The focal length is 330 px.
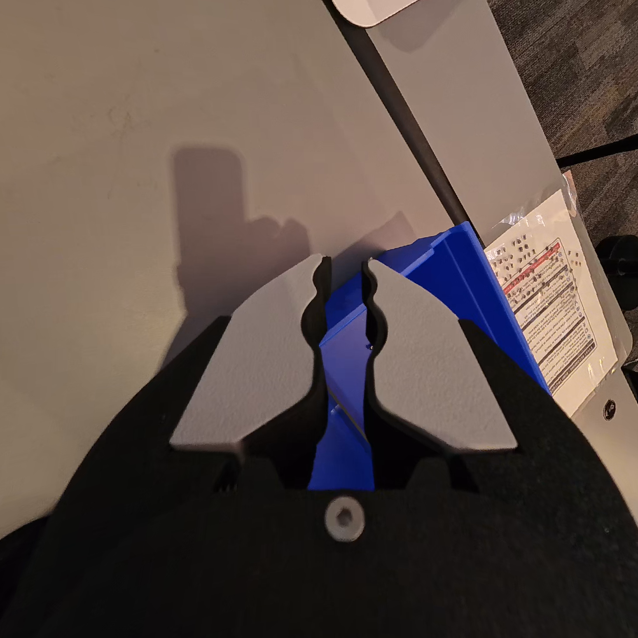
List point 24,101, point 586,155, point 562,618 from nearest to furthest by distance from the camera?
point 562,618, point 24,101, point 586,155

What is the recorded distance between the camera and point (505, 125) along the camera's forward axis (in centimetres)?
33.7

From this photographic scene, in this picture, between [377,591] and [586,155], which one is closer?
[377,591]

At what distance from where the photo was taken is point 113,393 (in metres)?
0.26

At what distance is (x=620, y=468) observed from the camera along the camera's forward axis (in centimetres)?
55.8

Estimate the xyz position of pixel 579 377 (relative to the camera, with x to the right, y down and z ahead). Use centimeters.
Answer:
(36.2, 7.8, 43.8)

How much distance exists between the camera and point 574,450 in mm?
61

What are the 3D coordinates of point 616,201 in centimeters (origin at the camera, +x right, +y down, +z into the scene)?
(149.2, -59.4, 148.3)

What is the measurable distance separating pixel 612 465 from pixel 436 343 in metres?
0.70

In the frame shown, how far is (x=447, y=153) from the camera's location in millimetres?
319

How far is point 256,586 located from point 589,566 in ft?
0.15

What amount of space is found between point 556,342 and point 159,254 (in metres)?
0.47

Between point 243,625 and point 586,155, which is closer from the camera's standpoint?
point 243,625

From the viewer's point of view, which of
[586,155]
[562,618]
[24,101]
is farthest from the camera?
[586,155]

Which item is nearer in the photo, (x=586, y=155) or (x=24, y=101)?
(x=24, y=101)

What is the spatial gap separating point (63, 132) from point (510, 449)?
0.978ft

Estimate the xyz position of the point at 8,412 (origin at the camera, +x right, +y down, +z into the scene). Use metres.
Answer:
(-0.199, 0.058, 0.241)

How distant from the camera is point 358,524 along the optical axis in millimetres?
52

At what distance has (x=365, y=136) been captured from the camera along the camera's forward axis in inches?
11.31

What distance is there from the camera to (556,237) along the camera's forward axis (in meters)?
0.39

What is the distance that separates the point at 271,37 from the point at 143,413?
0.992ft

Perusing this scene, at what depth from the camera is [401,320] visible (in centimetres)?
9.2

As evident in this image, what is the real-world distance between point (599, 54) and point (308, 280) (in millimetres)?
2169
